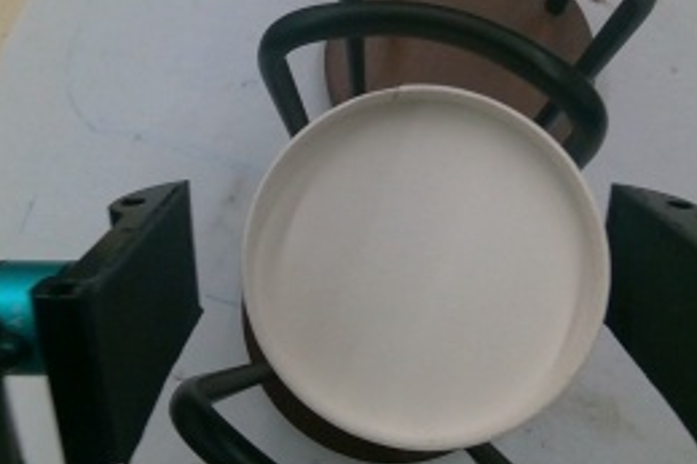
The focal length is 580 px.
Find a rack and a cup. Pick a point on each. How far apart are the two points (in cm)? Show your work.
Rack: at (432, 38), depth ≈ 9.0 cm
Cup: at (424, 264), depth ≈ 7.6 cm
Difference across the image ≈ 3.4 cm
Depth difference = 9.0 - 7.6 = 1.4 cm
Distance = √(difference across the image² + depth difference²) = √(3.4² + 1.4²) = 3.7 cm
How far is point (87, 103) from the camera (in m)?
0.249
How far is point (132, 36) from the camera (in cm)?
25.5
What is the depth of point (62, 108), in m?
0.249
